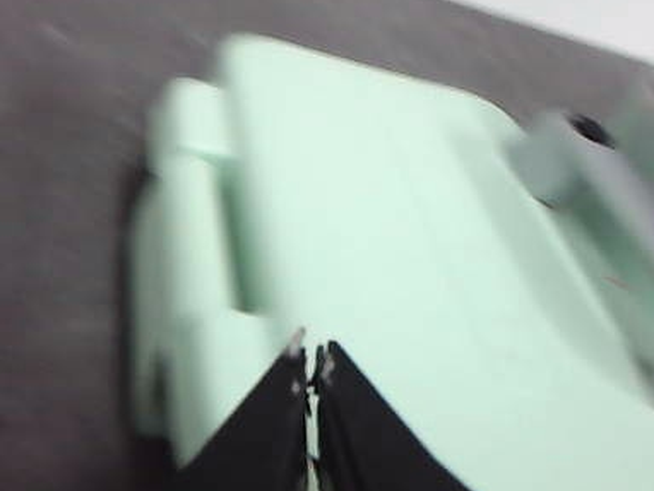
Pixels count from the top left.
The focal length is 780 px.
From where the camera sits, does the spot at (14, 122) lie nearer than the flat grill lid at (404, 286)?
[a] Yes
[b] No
b
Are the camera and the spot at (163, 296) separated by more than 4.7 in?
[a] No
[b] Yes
b
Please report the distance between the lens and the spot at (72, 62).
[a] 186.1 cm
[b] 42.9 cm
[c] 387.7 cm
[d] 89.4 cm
b
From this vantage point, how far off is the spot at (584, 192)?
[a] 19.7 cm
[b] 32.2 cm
b
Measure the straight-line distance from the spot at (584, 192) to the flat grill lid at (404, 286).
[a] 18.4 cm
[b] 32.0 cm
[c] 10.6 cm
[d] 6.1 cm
c
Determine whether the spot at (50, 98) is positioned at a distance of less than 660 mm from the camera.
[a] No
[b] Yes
b
